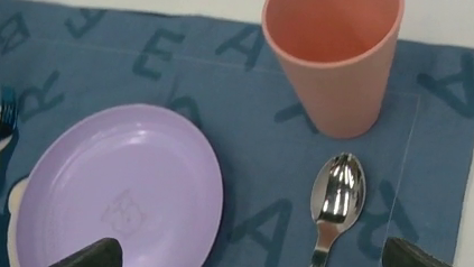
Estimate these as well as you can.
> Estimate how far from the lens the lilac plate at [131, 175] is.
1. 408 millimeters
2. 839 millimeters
1
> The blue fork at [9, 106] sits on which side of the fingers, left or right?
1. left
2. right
1
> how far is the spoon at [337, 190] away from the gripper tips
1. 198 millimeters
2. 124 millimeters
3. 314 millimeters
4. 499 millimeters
1
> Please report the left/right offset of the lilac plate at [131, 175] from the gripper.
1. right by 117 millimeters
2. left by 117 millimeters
2
